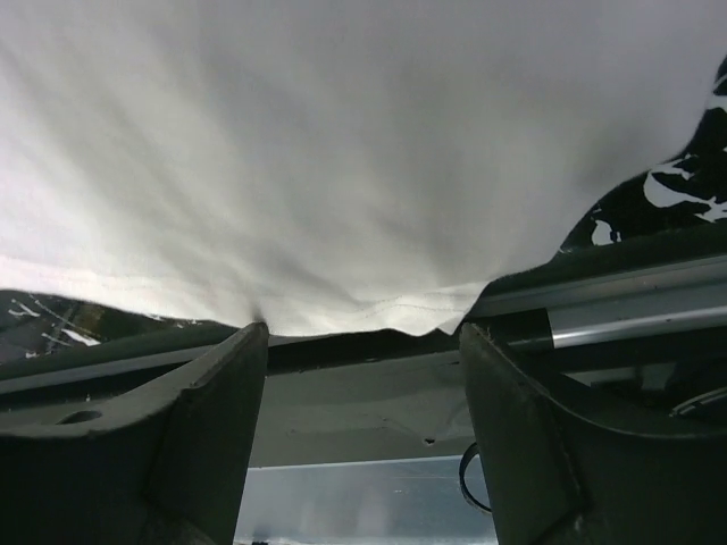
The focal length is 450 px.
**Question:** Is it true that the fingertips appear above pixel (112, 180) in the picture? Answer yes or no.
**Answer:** No.

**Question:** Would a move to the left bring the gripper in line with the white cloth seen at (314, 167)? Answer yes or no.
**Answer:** Yes.

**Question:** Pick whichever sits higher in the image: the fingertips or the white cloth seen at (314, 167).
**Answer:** The white cloth seen at (314, 167).

